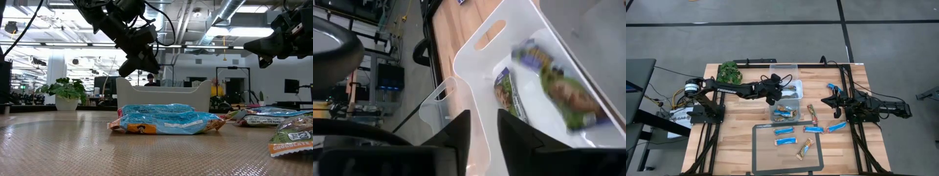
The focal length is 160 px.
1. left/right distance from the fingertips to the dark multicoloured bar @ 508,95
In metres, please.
right 0.046
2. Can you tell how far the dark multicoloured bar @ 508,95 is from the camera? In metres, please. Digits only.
0.236
